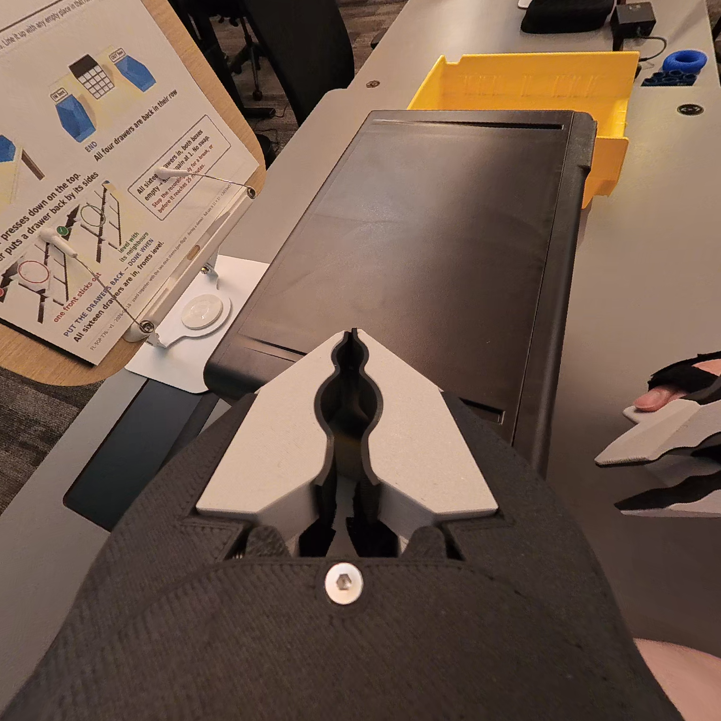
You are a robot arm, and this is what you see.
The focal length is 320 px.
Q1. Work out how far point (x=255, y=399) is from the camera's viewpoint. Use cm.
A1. around 9 cm

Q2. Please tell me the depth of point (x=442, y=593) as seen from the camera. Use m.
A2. around 0.05 m

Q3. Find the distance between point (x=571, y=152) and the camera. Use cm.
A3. around 20 cm

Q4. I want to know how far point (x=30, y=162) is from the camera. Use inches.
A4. around 9 in

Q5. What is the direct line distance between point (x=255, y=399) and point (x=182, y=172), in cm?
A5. around 31 cm

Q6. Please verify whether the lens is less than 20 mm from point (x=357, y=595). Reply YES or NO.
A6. NO

